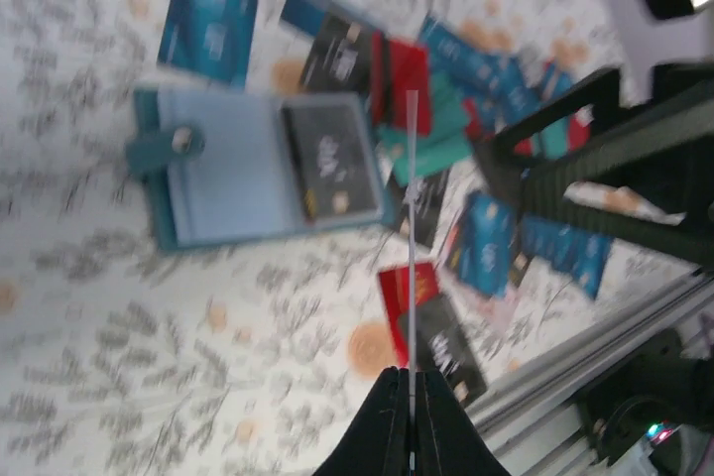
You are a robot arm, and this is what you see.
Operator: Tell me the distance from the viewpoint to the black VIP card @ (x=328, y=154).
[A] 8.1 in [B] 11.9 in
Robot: [B] 11.9 in
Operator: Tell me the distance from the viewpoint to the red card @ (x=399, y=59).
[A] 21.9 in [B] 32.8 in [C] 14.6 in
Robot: [C] 14.6 in
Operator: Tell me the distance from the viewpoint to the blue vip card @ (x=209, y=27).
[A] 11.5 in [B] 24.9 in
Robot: [A] 11.5 in
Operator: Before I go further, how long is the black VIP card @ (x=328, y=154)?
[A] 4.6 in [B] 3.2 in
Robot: [B] 3.2 in
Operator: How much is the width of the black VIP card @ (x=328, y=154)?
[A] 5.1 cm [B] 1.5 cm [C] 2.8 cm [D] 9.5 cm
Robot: [A] 5.1 cm
